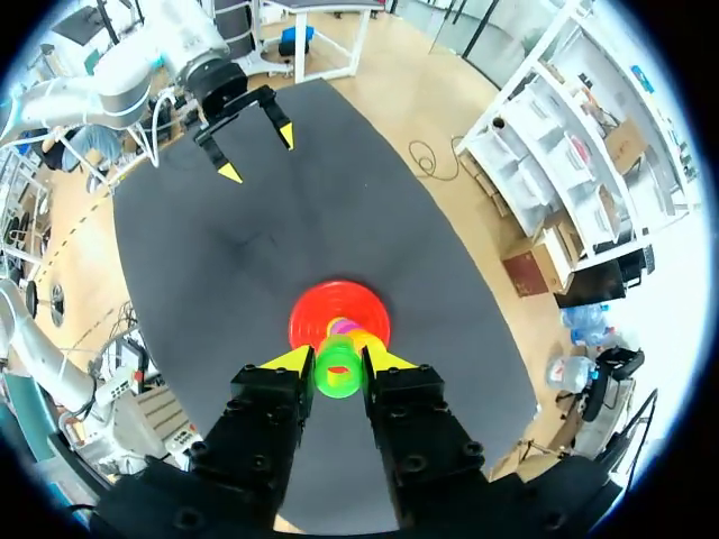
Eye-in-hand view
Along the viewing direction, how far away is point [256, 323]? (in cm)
38.4
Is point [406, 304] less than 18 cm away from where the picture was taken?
No.
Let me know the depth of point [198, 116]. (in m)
1.286
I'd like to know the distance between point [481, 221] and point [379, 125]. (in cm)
94.9
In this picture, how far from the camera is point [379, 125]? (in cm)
142.9
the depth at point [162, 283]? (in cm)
36.9
